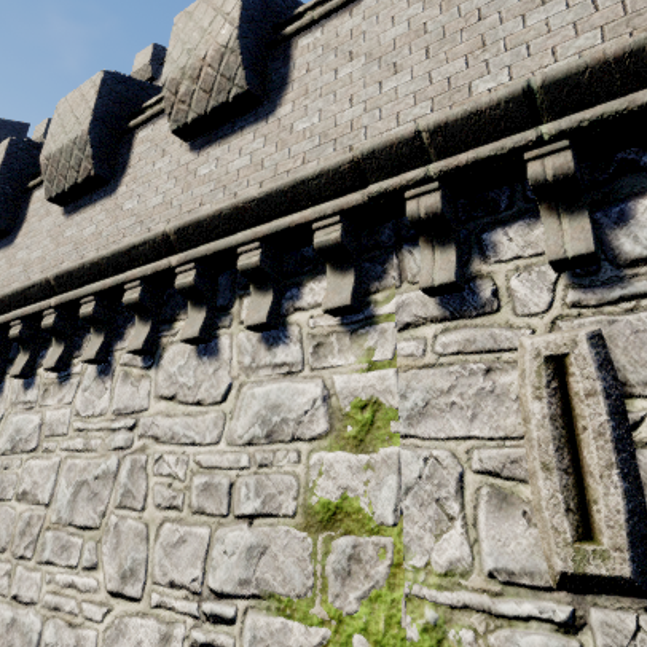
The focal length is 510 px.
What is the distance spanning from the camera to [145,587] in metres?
5.46

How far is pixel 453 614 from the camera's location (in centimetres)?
363

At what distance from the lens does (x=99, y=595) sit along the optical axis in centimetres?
584

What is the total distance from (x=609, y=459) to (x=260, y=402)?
3081 mm

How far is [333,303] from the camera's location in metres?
4.65

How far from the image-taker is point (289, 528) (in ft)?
15.1

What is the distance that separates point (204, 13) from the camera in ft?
19.6

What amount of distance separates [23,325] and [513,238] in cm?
745

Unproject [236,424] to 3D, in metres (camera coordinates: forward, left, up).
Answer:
(5.28, 0.86, -0.97)

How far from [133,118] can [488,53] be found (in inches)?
228

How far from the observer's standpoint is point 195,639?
4.92 m

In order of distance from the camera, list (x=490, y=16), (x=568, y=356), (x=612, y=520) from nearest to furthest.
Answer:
(x=612, y=520)
(x=568, y=356)
(x=490, y=16)

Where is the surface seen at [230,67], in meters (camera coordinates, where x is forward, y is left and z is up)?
(5.51, 1.06, 2.93)

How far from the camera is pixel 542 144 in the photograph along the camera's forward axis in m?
3.57

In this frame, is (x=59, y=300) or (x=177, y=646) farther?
(x=59, y=300)

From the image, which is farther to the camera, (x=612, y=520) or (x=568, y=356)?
(x=568, y=356)

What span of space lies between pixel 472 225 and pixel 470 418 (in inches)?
61.3

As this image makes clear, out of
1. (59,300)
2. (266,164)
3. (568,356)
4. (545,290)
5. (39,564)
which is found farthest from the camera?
(59,300)

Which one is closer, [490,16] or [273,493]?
[490,16]

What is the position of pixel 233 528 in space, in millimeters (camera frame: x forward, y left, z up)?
(4973, 820, -1831)

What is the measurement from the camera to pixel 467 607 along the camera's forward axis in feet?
11.7

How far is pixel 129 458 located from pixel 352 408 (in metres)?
3.08

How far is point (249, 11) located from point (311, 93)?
152cm
